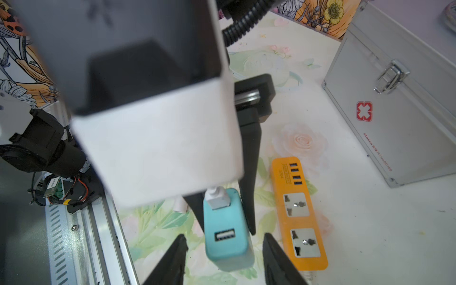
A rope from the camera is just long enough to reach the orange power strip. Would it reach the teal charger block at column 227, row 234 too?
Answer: yes
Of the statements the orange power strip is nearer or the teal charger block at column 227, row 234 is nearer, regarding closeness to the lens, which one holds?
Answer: the teal charger block is nearer
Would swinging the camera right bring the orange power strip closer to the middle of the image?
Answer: yes
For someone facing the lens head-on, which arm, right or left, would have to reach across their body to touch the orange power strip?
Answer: right
